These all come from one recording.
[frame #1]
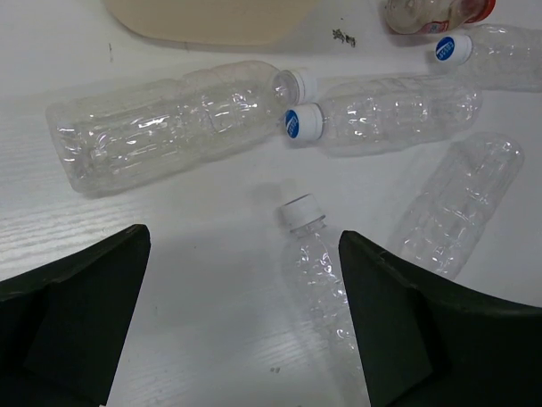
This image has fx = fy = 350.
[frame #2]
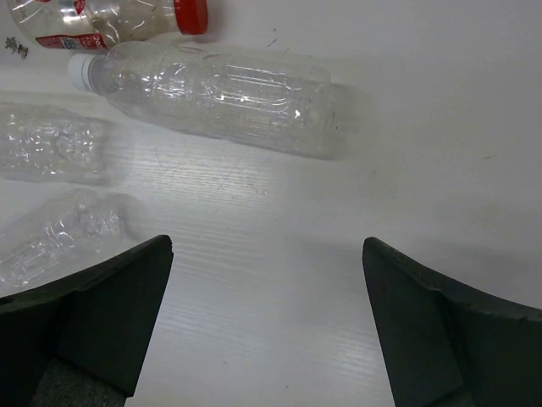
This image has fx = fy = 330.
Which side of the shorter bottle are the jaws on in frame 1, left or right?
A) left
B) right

A) left

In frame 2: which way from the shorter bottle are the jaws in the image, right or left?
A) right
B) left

A) right

